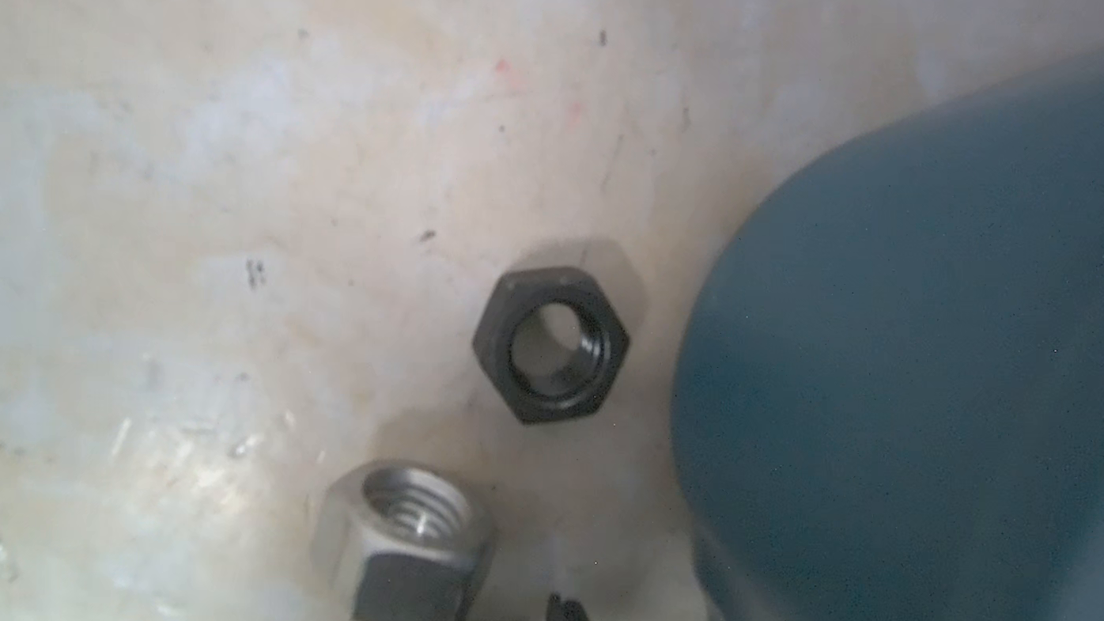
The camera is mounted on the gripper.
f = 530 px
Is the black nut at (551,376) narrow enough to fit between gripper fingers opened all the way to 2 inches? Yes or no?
Yes
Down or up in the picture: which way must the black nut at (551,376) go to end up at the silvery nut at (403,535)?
Down
